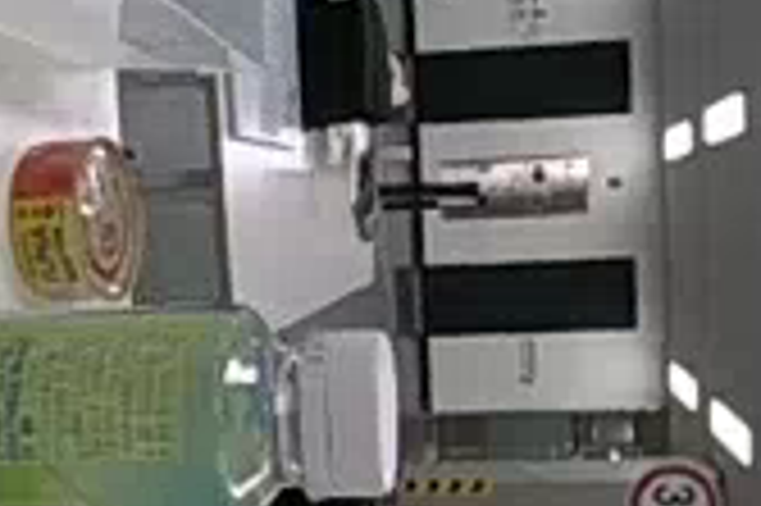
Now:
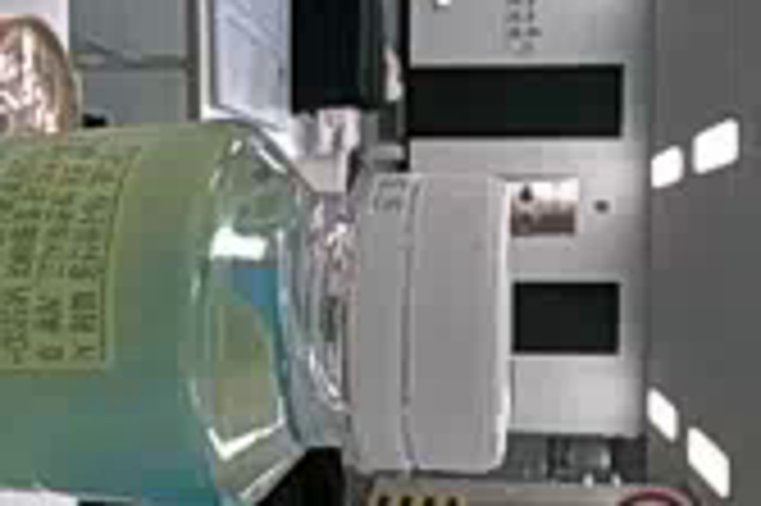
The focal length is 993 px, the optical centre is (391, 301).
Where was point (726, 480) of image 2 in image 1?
[749, 450]
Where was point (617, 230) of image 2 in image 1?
[631, 205]
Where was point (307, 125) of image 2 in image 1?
[318, 140]
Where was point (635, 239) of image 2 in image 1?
[650, 214]
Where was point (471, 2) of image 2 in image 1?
out of view
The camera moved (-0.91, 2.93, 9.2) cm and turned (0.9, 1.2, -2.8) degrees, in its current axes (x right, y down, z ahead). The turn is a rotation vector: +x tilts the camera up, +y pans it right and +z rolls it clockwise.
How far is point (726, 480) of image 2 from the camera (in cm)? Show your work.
In image 1: (749, 450)
Lens distortion: small
With the camera's turn undone = (749, 450) rotated by (-0.9, -1.2, 2.8) degrees = (719, 482)
Shift in x = 719 - 726 = -7 px, too small to triangulate
Estimated depth ≈ 578.1 cm
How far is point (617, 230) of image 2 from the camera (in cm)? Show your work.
In image 1: (631, 205)
Lens distortion: small
With the camera's turn undone = (631, 205) rotated by (-0.9, -1.2, 2.8) degrees = (613, 232)
Shift in x = 613 - 617 = -4 px, too small to triangulate
Estimated depth ≈ 798.4 cm
